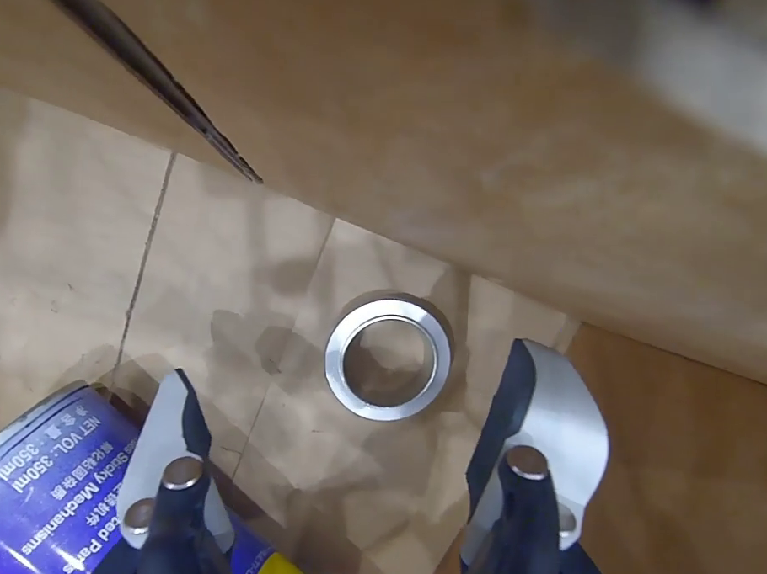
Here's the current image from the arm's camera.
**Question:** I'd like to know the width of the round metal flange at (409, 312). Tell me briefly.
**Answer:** Close to 55 mm.

